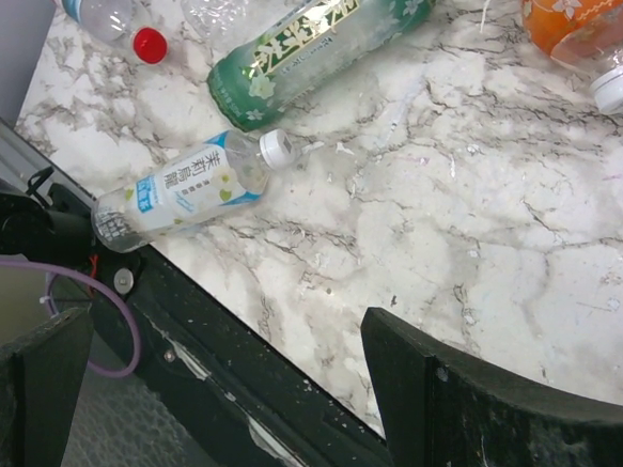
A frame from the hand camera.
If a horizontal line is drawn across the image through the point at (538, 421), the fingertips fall above it.
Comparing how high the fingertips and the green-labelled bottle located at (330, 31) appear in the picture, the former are lower.
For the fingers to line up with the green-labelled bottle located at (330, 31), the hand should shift 3 inches to the right.
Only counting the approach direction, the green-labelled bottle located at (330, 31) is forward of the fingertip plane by 10 inches.
